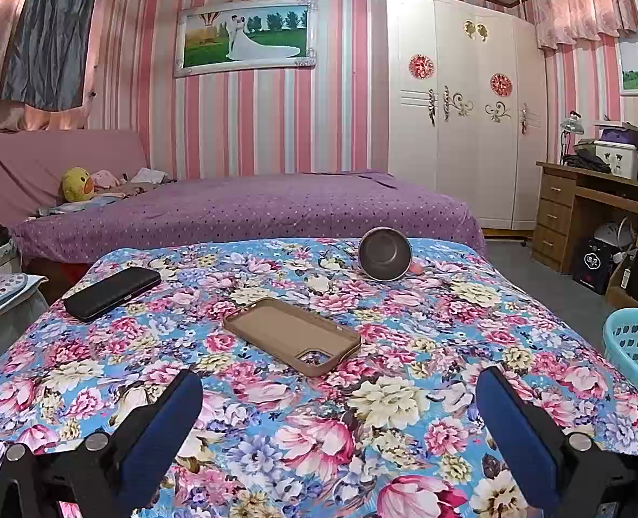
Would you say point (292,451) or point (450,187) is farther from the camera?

Point (450,187) is further away.

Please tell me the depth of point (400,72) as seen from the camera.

Somewhere near 2.26 meters.

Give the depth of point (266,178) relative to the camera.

2.30 meters from the camera.

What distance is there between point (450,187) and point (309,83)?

I'd say 1.57 meters.

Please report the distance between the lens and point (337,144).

It's about 3.00 meters away.

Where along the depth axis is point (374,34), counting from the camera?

Maybe 2.60 meters.

